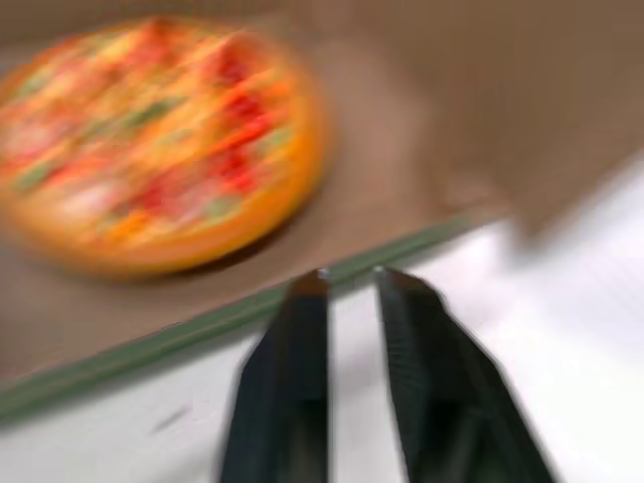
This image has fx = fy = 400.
Q: From this vantage point, how far off is the point at 107,434? Roughly is fine.
A: 15 centimeters
Q: What distance is the point at 155,465 from the camera at? Roughly is fine.
A: 15 centimeters
Q: Does the camera see the point at 19,174 at a greater distance than the point at 394,81?
A: nope
Q: Depth reading at the point at 38,171? Roughly is fine.
A: 18 centimeters
Q: Between the point at 155,465 and the point at 19,174, what's the distance? Roughly is fine.
A: 14 centimeters
